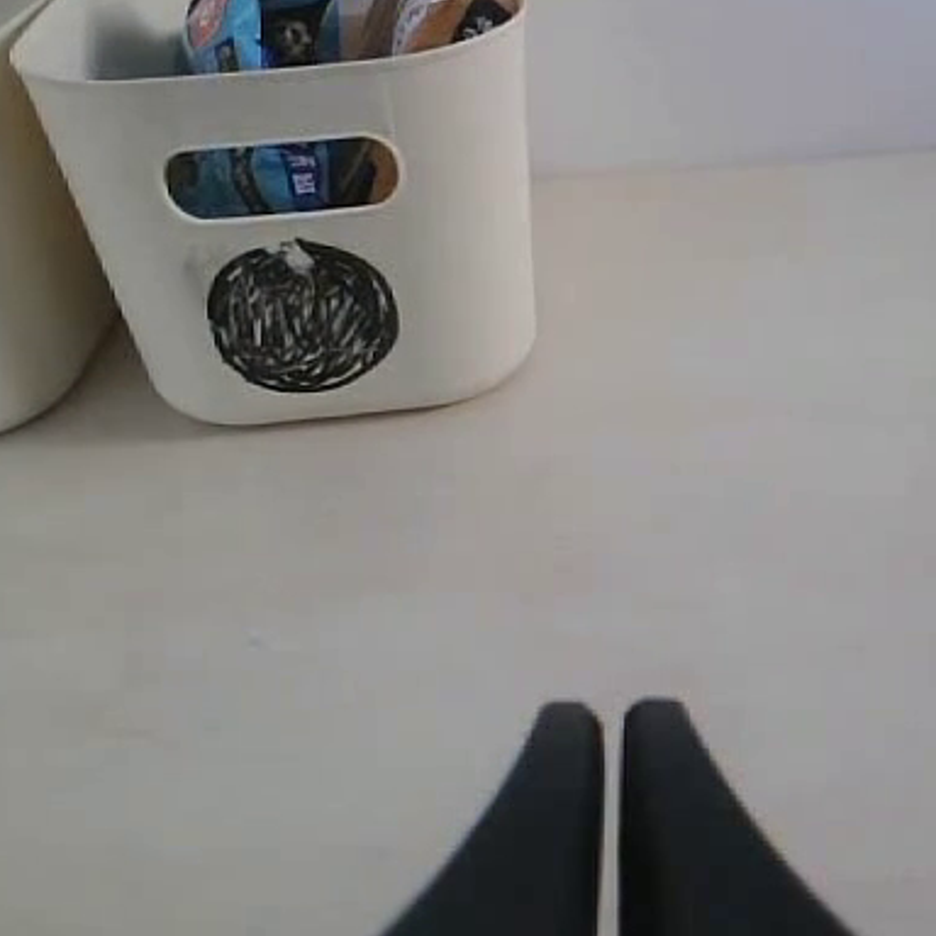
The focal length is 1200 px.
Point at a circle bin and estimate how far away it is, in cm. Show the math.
Position in the image: (476, 223)
Edge pixels: (66, 179), (529, 173)
Apparent size = sqrt((529 - 66)**2 + (179 - 173)**2) = 463 px
Physical size ~ 16.1 cm
Distance from the camera = focal length * physical size / apparent size = 1200 * 16.1 / 463 = 41.7 cm
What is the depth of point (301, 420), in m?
0.485
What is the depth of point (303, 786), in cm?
33.6
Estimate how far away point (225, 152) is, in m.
0.453
